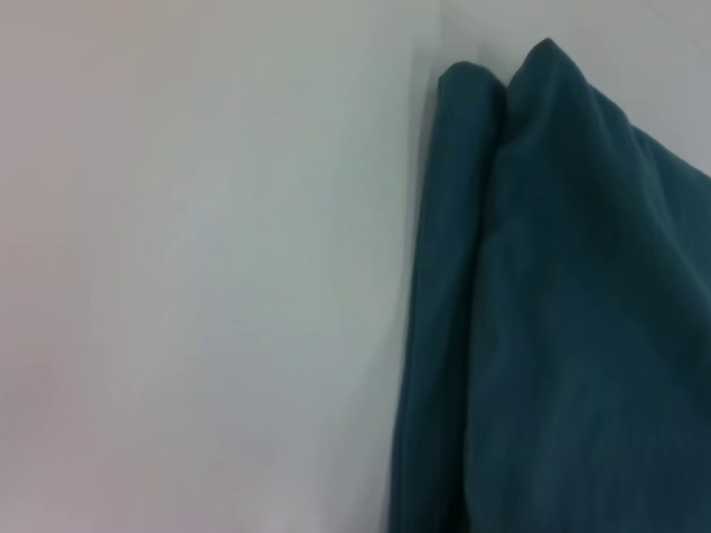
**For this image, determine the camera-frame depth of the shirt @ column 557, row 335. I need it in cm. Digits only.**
22.5

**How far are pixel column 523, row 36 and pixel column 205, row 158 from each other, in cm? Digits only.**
15.4

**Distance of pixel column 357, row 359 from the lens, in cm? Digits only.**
20.4

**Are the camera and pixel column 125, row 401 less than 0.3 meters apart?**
Yes

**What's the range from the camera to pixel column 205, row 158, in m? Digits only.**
0.194

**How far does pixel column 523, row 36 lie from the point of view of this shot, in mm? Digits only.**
281

